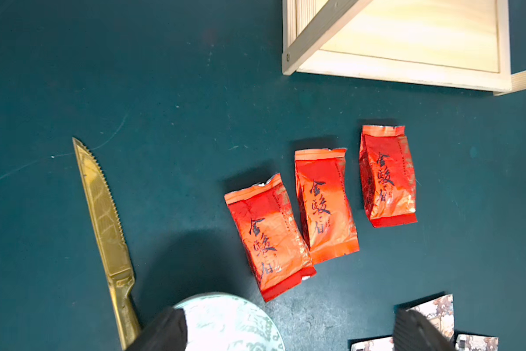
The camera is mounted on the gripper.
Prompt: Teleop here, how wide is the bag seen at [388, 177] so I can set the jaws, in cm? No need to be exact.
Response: About 6 cm.

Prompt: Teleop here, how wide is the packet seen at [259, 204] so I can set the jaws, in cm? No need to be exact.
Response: About 5 cm.

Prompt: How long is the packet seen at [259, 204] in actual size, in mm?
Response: It's about 94 mm long.

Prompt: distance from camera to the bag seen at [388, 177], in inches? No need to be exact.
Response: Close to 12 in.

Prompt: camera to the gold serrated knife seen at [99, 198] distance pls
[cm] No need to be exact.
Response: Around 24 cm.

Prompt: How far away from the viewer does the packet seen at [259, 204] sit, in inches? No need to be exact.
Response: Roughly 10 in from the viewpoint.

